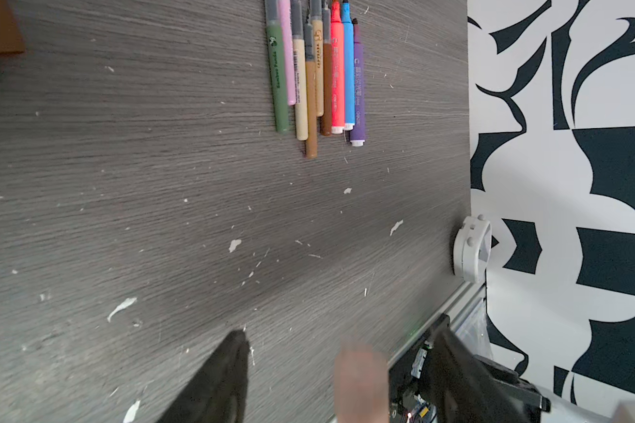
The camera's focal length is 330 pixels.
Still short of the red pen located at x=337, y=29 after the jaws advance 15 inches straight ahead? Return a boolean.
False
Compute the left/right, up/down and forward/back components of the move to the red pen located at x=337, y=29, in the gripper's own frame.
Right: 0.2 inches, then up: 2.2 inches, then forward: 10.7 inches
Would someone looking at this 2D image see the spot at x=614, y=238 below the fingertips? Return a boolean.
False
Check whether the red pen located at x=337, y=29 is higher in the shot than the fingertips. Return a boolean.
True
